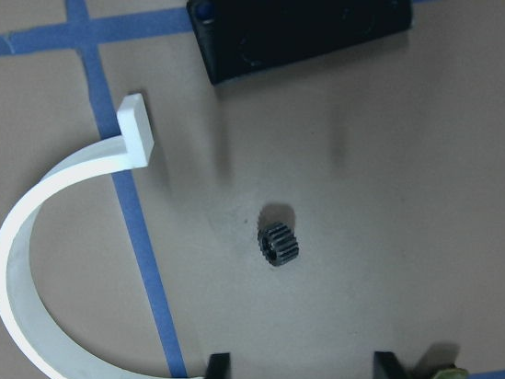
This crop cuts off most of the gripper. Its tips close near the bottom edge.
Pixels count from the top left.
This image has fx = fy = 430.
tool tip to the small black bearing gear (millimetres): 74
